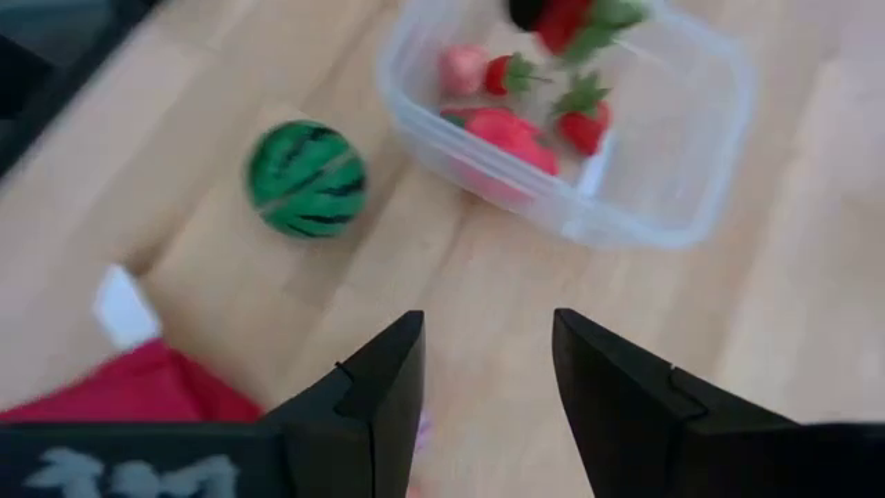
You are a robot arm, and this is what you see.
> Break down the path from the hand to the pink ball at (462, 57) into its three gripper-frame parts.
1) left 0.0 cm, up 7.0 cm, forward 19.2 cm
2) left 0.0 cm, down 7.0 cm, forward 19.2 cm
1) left 0.0 cm, up 7.0 cm, forward 19.2 cm
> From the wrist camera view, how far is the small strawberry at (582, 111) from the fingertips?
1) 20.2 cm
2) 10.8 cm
1) 20.2 cm
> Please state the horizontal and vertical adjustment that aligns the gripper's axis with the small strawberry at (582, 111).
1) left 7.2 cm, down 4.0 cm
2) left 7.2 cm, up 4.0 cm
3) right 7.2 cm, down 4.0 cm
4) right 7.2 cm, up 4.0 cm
4) right 7.2 cm, up 4.0 cm
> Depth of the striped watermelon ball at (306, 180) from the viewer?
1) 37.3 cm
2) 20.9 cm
2) 20.9 cm
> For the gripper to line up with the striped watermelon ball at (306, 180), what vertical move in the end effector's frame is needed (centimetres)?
Up 1.3 cm
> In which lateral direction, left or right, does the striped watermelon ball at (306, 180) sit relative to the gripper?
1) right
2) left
2) left
